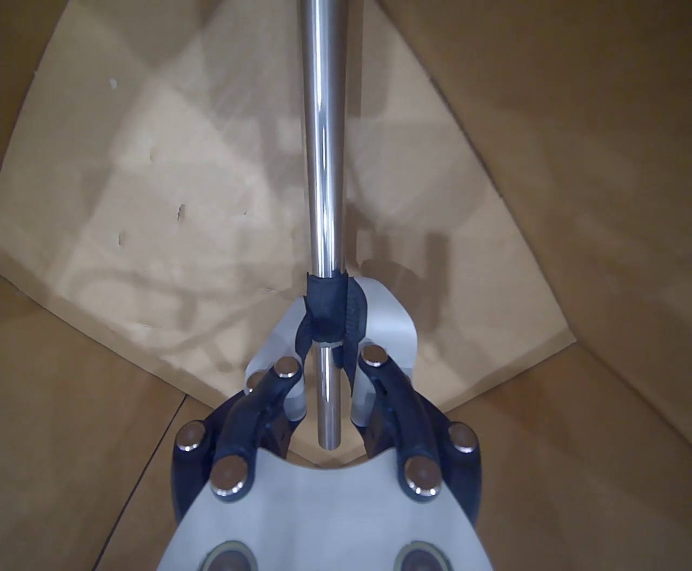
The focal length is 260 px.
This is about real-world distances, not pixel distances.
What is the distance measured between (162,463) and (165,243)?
120mm

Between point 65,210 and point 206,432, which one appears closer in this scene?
point 206,432

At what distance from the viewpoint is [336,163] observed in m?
0.092

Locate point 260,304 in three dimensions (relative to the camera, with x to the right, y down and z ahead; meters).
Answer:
(-0.042, 0.010, 0.142)

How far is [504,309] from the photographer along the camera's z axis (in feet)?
0.481

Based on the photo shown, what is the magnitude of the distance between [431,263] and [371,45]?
0.094m

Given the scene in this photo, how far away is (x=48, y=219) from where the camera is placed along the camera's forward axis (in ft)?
0.377

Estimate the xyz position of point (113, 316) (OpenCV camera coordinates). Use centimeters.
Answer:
(-12.6, 1.7, 14.4)

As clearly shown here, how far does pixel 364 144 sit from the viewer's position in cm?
10.4

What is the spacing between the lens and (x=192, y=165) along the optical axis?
0.348ft

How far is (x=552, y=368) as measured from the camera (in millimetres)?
163

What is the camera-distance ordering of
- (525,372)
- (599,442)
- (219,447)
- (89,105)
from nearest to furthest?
(219,447) < (89,105) < (599,442) < (525,372)

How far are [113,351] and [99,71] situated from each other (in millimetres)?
148

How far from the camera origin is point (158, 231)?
120 mm

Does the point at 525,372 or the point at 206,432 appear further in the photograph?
the point at 525,372

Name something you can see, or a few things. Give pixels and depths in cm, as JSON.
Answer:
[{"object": "shiny metal rod", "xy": [323, 163], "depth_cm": 9.1}, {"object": "box floor", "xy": [161, 216], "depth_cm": 11.7}]

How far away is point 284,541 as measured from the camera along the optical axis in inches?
1.83

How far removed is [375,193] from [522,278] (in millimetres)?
93
